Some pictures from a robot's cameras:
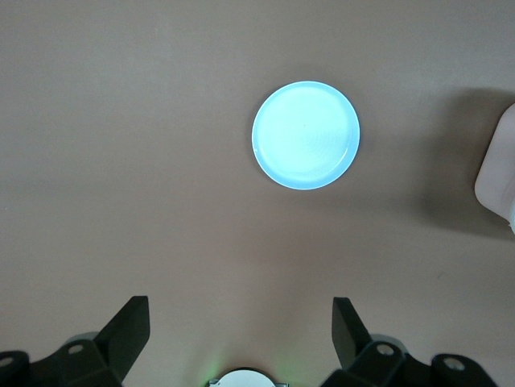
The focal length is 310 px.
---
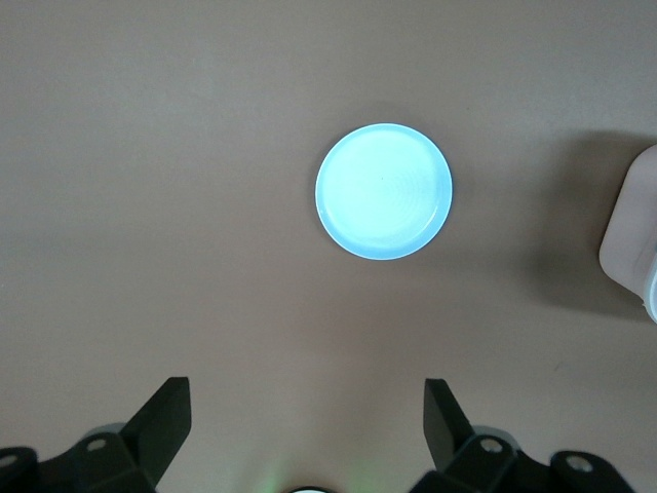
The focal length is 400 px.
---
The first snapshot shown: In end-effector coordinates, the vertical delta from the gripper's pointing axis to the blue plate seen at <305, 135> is 0.14 m up.
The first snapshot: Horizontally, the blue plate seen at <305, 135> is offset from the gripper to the right.
